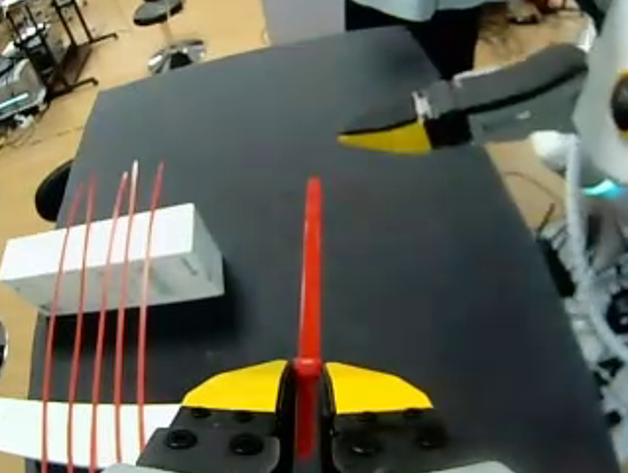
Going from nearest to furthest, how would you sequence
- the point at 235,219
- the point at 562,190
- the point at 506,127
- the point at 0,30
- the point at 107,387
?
the point at 506,127 < the point at 107,387 < the point at 235,219 < the point at 562,190 < the point at 0,30

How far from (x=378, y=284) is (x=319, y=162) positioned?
8.43 inches

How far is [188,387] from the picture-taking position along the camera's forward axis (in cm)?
44.2

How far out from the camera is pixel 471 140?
20.2 centimetres

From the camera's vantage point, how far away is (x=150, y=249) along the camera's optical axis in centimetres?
41.8

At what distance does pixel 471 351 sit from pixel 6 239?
2.113m

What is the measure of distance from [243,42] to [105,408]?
2475 mm

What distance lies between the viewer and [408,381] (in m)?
0.420

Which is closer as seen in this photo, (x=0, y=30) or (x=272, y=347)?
(x=272, y=347)

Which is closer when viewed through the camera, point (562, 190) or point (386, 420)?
point (386, 420)

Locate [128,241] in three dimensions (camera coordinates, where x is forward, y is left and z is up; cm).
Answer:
(42.4, 20.1, -0.9)

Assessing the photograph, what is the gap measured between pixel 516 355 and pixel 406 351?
0.126 m

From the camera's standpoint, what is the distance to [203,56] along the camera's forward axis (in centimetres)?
233.7

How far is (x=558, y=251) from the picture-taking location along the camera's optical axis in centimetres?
114.3

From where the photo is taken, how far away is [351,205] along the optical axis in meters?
0.555

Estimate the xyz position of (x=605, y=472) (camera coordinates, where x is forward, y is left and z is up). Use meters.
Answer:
(0.314, -0.308, -0.267)

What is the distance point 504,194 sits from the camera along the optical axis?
0.531 m
